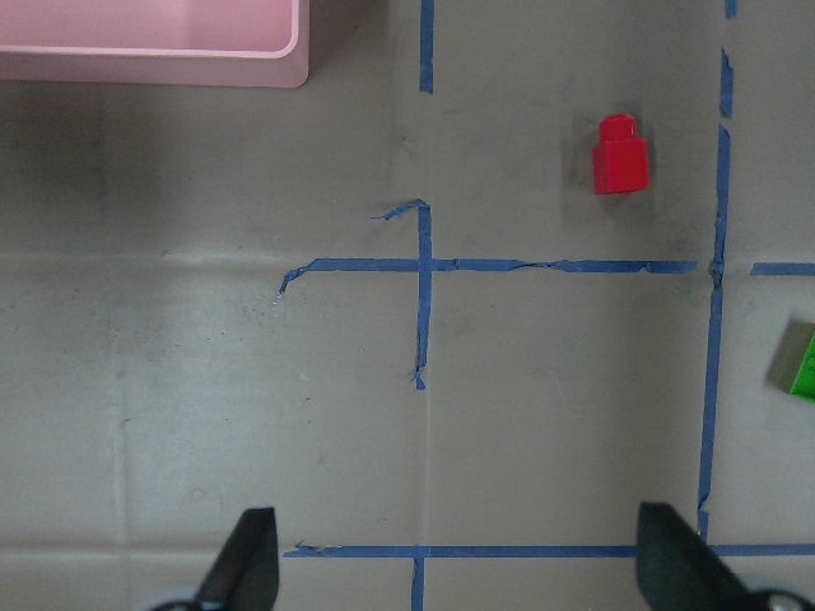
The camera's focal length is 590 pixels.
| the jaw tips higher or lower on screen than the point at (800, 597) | higher |
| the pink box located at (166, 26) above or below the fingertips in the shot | above |
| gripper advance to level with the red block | 29.8 centimeters |
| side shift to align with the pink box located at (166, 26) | left 20.0 centimeters |
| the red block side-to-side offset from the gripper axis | right 14.4 centimeters |
